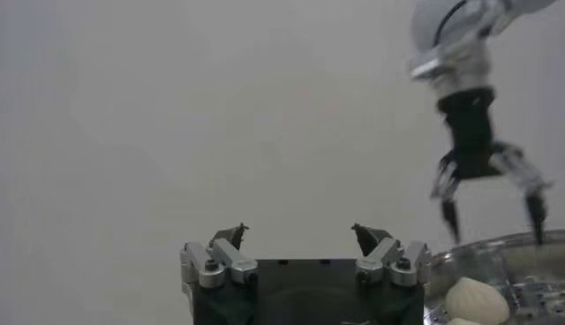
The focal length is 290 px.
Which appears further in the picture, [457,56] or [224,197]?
[224,197]

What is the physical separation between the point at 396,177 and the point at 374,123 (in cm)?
11.5

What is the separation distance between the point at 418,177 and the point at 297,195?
24.1 cm

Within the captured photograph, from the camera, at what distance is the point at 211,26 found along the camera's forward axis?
0.523 metres

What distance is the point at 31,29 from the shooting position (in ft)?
1.652

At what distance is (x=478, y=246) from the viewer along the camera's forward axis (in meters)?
0.455

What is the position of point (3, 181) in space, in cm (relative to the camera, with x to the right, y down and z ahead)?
(-49.6, 3.1, 50.8)

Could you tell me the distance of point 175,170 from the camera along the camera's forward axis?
525mm

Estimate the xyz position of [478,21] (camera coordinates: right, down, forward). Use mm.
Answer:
(214, -156, 316)

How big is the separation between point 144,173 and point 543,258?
648mm

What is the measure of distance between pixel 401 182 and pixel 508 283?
22.3 cm

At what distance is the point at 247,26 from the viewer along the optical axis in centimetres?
52.8

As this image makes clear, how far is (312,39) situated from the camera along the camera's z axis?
1.767ft

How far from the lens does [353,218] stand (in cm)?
55.3

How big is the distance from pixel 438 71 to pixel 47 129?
2.075 ft

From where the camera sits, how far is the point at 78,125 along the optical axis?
0.514m

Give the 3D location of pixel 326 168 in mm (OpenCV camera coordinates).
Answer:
(78, 8, 539)

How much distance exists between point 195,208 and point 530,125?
715mm

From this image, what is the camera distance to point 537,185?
296 mm

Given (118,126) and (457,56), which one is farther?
(118,126)
